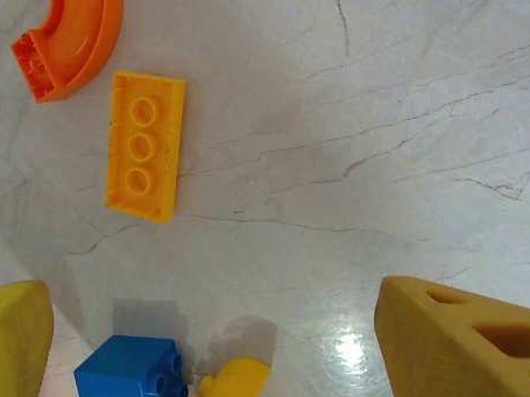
Measure the gap from the fingertips to the yellow plate near (146, 146).
121 millimeters
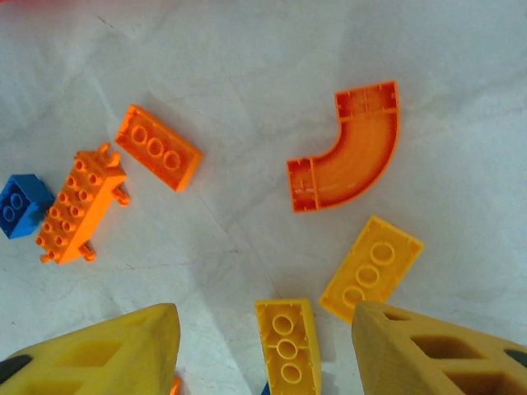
Measure the gap from the fingertips to the orange flat brick near (158, 147).
169 millimeters
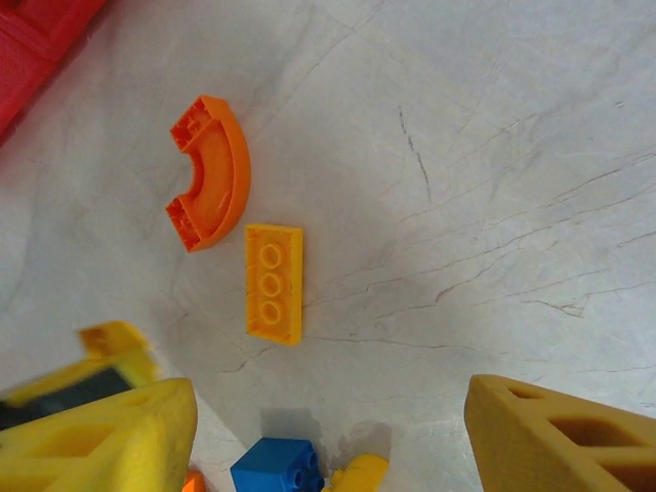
Measure the gap from the fingertips to the curved brick near (216, 170).
165 millimeters
